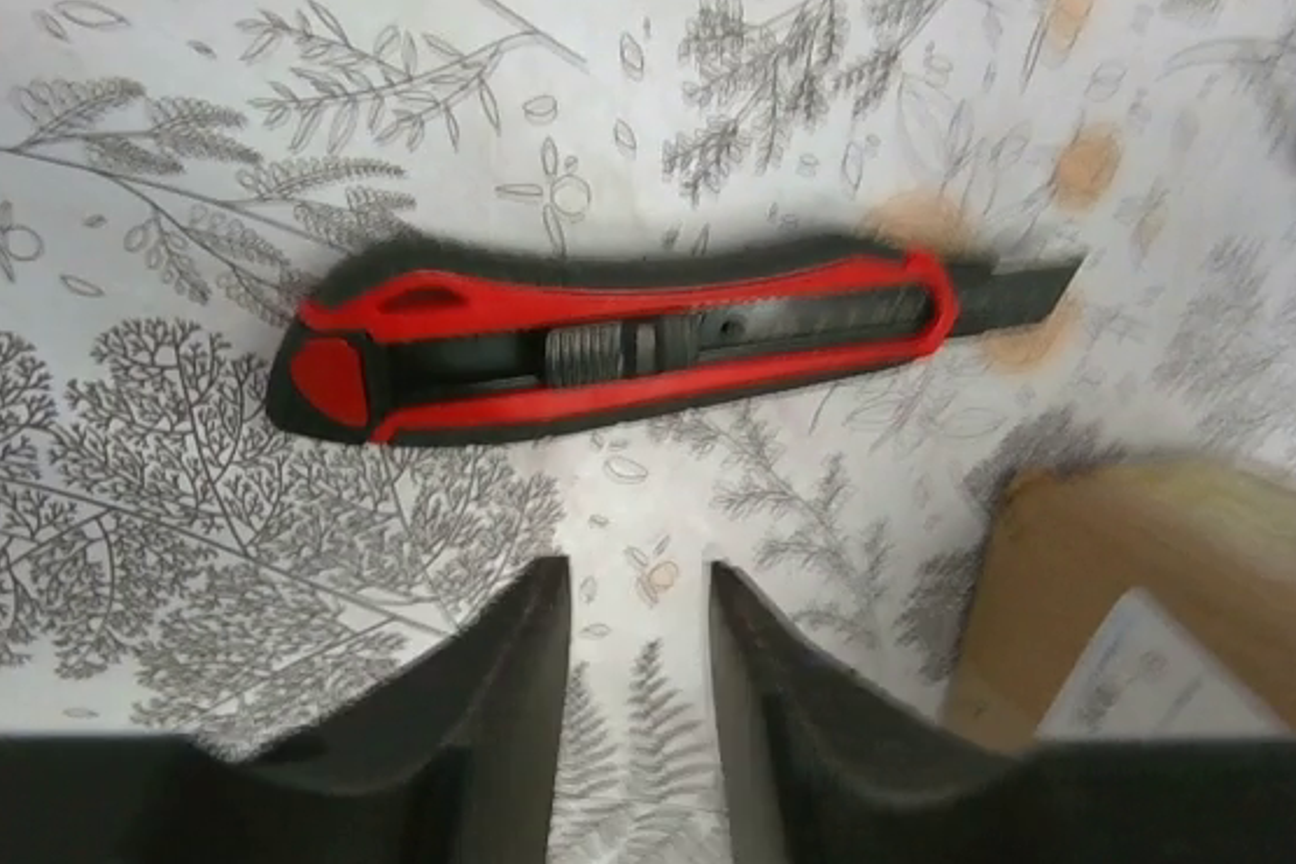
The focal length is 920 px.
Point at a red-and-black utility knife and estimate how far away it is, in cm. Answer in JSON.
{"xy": [427, 341], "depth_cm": 17.1}
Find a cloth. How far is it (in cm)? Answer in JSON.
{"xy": [185, 103], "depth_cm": 15.5}
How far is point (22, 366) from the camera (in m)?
0.16
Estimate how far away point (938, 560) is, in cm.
25.9
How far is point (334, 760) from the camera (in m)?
0.07
